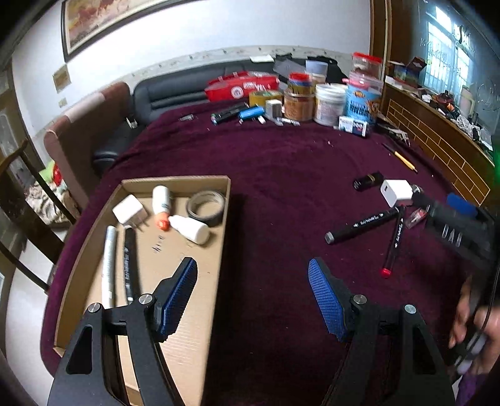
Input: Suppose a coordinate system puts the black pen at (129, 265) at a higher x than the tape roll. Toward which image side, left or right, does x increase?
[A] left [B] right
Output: [A]
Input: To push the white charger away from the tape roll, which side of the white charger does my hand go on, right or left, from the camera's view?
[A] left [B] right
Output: [B]
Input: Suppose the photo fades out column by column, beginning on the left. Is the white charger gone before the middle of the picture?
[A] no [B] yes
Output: [B]
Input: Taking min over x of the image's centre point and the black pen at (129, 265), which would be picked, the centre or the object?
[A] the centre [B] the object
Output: [B]
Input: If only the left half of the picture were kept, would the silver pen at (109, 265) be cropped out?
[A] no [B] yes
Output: [A]
